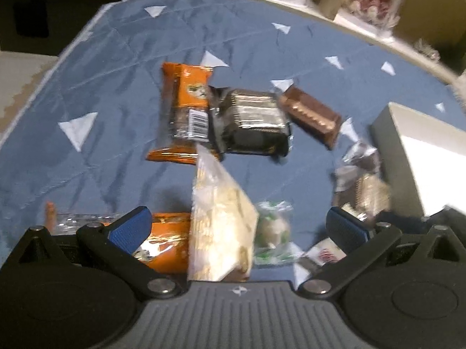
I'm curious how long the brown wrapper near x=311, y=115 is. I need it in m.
About 0.085 metres

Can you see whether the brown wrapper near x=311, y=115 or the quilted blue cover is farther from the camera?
The brown wrapper

